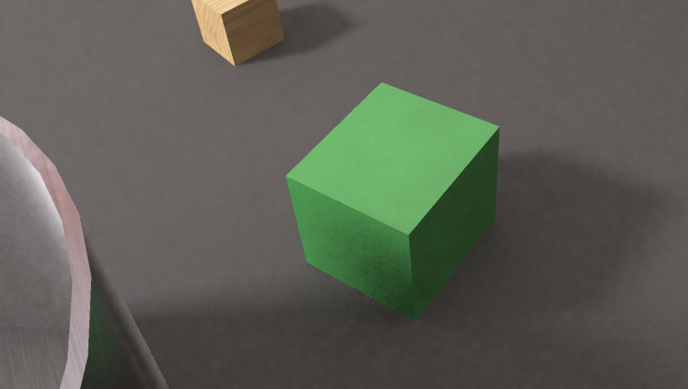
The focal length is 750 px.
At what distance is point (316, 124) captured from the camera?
0.926 ft

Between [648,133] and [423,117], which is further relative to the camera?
[648,133]

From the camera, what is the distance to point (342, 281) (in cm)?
23.1

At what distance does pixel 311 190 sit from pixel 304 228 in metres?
0.021

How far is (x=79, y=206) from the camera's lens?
26.7 centimetres

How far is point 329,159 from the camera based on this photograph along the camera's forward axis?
0.695 feet

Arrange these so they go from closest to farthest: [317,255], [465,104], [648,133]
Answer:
[317,255] < [648,133] < [465,104]

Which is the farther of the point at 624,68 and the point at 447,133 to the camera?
the point at 624,68

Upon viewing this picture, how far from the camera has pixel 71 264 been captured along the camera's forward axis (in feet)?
0.400

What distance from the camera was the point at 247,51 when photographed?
31.2cm

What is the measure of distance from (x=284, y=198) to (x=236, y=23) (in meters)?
0.085

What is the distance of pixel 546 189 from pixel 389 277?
70 mm

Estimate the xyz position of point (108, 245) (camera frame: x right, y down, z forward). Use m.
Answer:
(-0.079, 0.017, 0.252)

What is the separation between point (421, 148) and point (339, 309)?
54 mm

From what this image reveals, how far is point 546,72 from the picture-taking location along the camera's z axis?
0.287 metres

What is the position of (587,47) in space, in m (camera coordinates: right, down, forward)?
(0.095, -0.058, 0.295)

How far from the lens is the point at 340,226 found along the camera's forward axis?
20.9 centimetres
